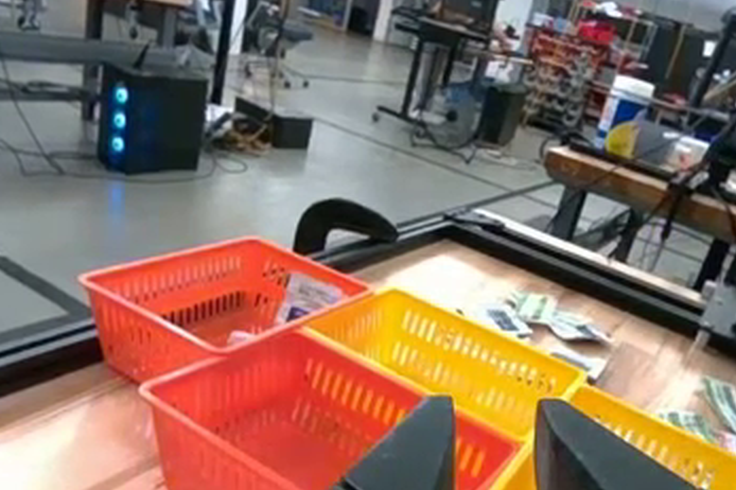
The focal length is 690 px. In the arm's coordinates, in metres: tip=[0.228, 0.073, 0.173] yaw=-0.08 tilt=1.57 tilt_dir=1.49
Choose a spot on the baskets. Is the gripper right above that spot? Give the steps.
Baskets: pixel (368, 393)
Spot straight below the gripper: below the image
Error right in the image ≈ -0.018 m
Error up in the image ≈ 0.252 m
Image right, in the arm's axes = (cos(yaw), sin(yaw)) = (cos(-0.08), sin(-0.08)) = (0.997, -0.080)
Image up, in the arm's axes = (-sin(yaw), cos(yaw)) = (0.080, 0.997)
Move = error right * image right + error up * image up = -0.018 * (0.997, -0.080) + 0.252 * (0.080, 0.997) = (0.002, 0.253) m
Target = tip + move = (0.228, 0.073) + (0.002, 0.253) = (0.230, 0.326) m
Distance to move = sqrt(0.002^2 + 0.253^2) = 0.253 m
Lined up (within 0.02 m)? 0.253 >= 0.02, so no
